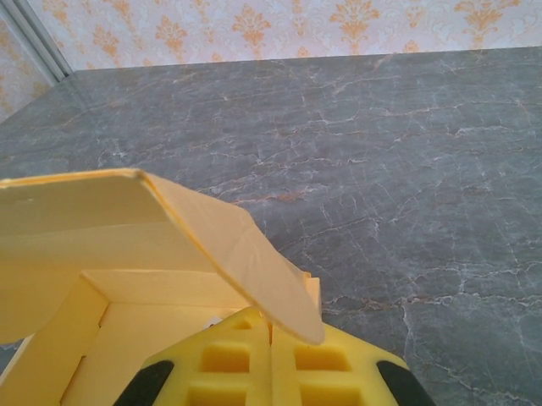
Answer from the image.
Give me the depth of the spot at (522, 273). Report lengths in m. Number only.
0.186
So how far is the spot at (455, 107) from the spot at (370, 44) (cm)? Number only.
17.4
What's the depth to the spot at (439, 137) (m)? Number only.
0.278
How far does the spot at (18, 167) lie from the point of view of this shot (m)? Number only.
0.398
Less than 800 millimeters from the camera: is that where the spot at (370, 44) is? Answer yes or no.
Yes
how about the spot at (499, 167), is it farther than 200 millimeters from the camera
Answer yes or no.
Yes
